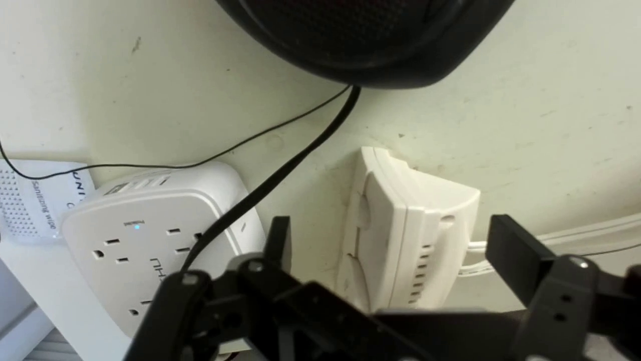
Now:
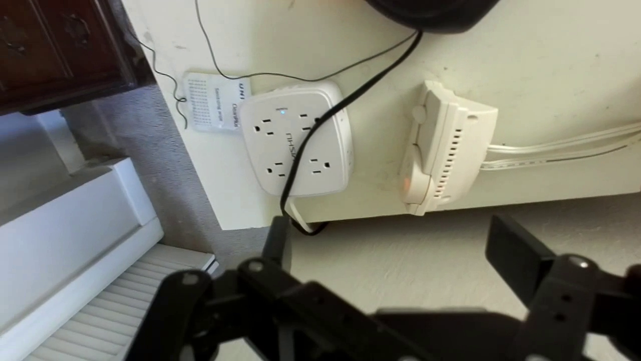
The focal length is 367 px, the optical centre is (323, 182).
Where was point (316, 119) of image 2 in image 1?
[198, 235]
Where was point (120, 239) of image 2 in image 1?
[11, 323]
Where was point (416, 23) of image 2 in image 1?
[350, 76]
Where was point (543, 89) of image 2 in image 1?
[549, 160]
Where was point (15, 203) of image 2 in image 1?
out of view
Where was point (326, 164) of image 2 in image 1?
hidden
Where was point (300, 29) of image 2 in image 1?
[158, 83]
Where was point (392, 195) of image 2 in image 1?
hidden
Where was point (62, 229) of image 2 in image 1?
out of view
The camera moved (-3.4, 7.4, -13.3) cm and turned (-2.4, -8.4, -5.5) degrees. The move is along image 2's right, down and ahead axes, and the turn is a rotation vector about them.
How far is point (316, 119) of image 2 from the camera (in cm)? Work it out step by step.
Same point in image 1: (198, 235)
Lens distortion: small
With the camera's turn undone = (198, 235) rotated by (2.4, 8.4, 5.5) degrees = (252, 209)
Disparity in y = 209 − 119 = 90 px
Pixels from centre = 209 − 182 = 27 px
Depth = (focal length × move down − pixels from centre × move ahead) / disparity = (367 × 7.4 − 27 × (-13.3)) / 90 = (2715.8 − (-359.1)) / 90 = 3074.9 / 90 = 34.2 cm
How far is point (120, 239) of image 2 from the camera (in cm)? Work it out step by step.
Same point in image 1: (11, 323)
Lens distortion: small
With the camera's turn undone = (11, 323) rotated by (2.4, 8.4, 5.5) degrees = (87, 268)
Disparity in x = 87 − 120 = -33 px
Pixels from centre = 87 − 323 = -236 px
Depth = (focal length × move right − pixels from centre × move ahead) / disparity = (367 × (-3.4) − (-236) × (-13.3)) / (-33) = (-1247.8 − 3138.8) / (-33) = -4386.6 / (-33) = 132.9 cm
